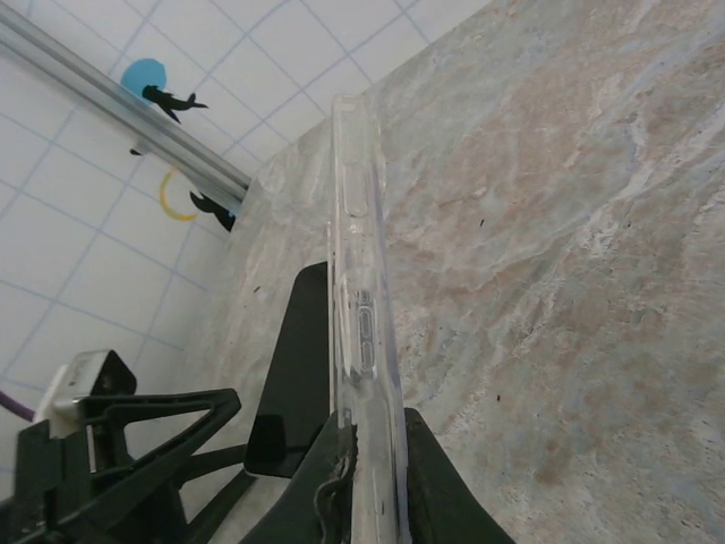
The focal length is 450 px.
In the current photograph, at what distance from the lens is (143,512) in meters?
0.232

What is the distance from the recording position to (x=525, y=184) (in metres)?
0.241

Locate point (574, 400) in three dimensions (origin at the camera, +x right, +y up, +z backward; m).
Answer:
(0.080, -0.049, -0.169)

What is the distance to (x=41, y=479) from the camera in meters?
0.199

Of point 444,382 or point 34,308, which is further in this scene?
point 34,308

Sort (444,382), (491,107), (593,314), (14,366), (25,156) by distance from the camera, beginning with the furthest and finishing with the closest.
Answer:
(25,156)
(14,366)
(491,107)
(444,382)
(593,314)

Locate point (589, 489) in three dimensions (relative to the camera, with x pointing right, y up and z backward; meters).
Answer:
(0.077, -0.075, -0.151)

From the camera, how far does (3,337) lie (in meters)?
0.413

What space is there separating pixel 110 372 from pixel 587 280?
0.925ft

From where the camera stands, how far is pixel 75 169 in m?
0.496

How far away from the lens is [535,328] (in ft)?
0.643

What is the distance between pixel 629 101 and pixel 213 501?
31.7 centimetres

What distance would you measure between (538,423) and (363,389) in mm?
123

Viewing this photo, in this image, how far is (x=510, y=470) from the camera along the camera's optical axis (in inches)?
6.82

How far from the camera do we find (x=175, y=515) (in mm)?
247

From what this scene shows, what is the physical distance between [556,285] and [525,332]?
0.026 m

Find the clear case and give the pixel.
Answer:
(360,283)

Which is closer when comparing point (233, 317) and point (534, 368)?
point (534, 368)
